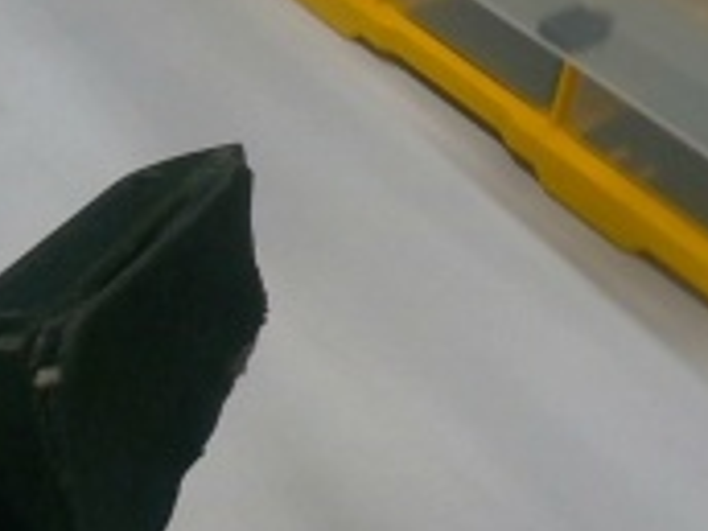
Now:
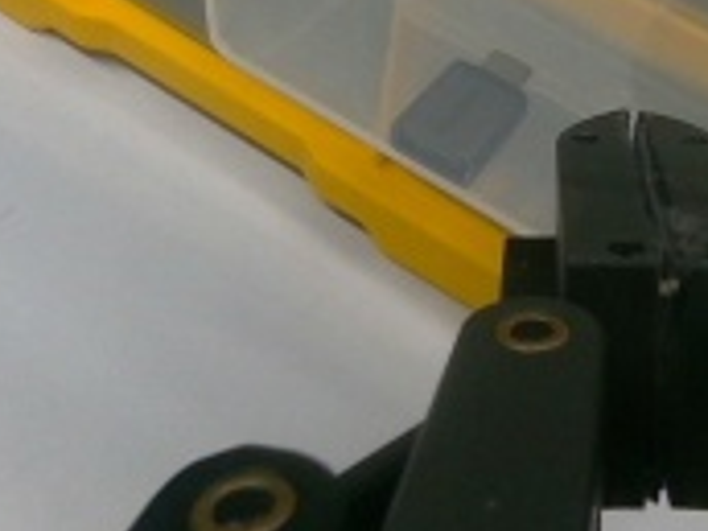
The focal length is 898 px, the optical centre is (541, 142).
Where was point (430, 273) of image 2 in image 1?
[568, 199]
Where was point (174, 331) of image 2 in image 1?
[411, 200]
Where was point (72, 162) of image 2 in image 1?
[361, 107]
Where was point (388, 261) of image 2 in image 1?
[547, 194]
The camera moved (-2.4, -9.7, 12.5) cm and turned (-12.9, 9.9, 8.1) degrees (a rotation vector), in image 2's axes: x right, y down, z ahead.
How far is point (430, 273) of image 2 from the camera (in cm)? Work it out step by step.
Match in image 1: (568, 199)
Lens distortion: small
With the camera's turn undone = (568, 199) rotated by (12.9, -9.9, -8.1) degrees = (405, 2)
Parallax in y = 2 − 273 = -271 px
Pixels from centre = 2 − 142 = -140 px
Depth = (focal length × move down − pixels from centre × move ahead) / parallax = (898 × (-9.7) − (-140) × 12.5) / (-271) = (-8710.6 − (-1750)) / (-271) = -6960.6 / (-271) = 25.7 cm
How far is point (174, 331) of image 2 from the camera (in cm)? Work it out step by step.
Match in image 1: (411, 200)
Lens distortion: small
With the camera's turn undone = (411, 200) rotated by (12.9, -9.9, -8.1) degrees = (240, 25)
Parallax in y = 25 − 331 = -306 px
Pixels from centre = 25 − 142 = -117 px
Depth = (focal length × move down − pixels from centre × move ahead) / parallax = (898 × (-9.7) − (-117) × 12.5) / (-306) = (-8710.6 − (-1462.5)) / (-306) = -7248.1 / (-306) = 23.7 cm
